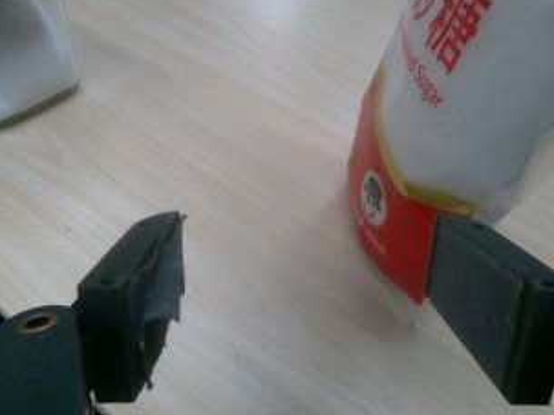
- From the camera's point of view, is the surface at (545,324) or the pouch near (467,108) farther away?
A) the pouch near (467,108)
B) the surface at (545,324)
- A
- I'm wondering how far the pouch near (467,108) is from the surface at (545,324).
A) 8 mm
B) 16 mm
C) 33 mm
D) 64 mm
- D
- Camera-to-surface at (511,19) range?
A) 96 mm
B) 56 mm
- A
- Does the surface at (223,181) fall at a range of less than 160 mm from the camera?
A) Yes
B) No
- B
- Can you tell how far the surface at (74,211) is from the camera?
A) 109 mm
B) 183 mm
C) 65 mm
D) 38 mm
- B
